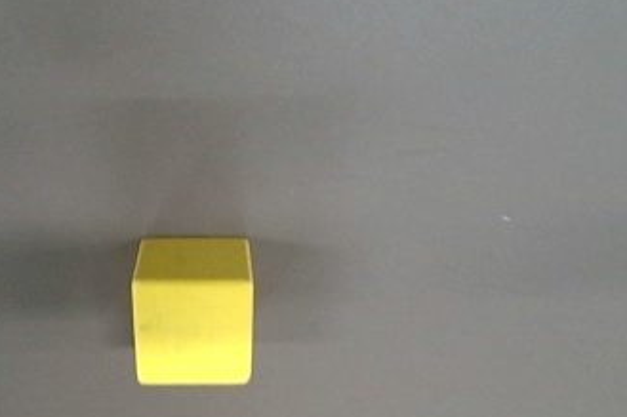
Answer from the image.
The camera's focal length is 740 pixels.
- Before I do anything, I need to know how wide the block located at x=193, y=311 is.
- ~0.049 meters
